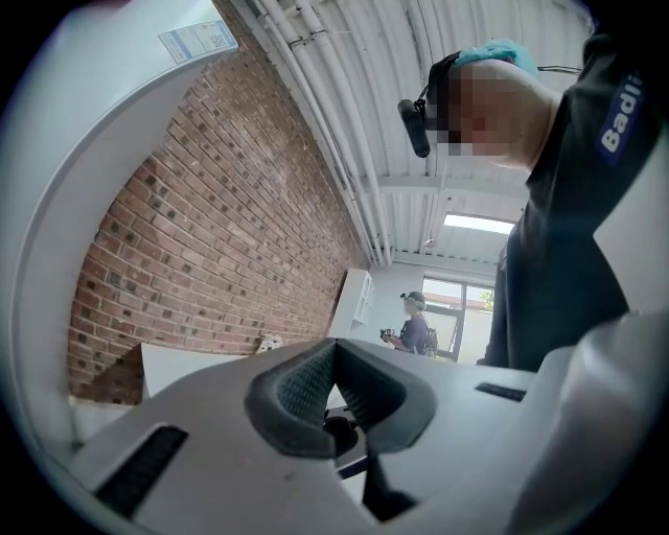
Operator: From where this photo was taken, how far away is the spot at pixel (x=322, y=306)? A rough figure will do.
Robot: 188 cm.
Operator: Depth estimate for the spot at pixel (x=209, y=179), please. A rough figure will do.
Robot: 59 cm.
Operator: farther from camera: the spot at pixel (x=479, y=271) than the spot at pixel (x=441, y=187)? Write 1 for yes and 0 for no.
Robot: 1
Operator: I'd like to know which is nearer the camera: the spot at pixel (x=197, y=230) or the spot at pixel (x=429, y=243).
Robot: The spot at pixel (x=197, y=230).
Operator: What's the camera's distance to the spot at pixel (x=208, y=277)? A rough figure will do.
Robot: 67 cm.
